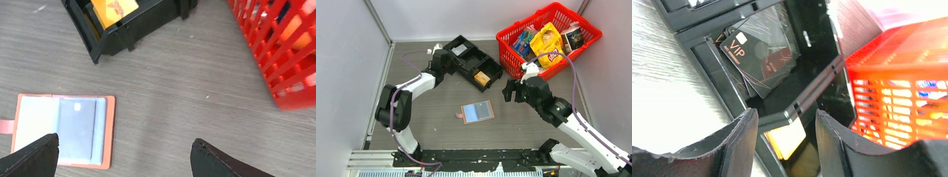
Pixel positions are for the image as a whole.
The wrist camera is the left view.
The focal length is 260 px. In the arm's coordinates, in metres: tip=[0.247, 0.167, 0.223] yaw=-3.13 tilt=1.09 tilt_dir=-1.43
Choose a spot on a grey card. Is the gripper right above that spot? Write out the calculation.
Grey card: at (77, 128)
Where the gripper would land: (161, 153)
Gap right in the picture ≈ -0.116 m
Gap up in the picture ≈ 0.035 m
Picture right, in the arm's axes = (cos(yaw), sin(yaw)) = (cos(-3.13), sin(-3.13)) = (-1.000, -0.012)
Picture up, in the arm's axes = (-sin(yaw), cos(yaw)) = (0.012, -1.000)
Move = gap right × picture right + gap up × picture up = -0.116 × (-1.000, -0.012) + 0.035 × (0.012, -1.000) = (0.116, -0.034) m
Goal = tip + move = (0.247, 0.167) + (0.116, -0.034) = (0.363, 0.133) m
Distance to move = √(0.116² + (-0.034)²) = 0.121 m
Lined up (within 0.02 m)? 0.121 ≥ 0.02, so no
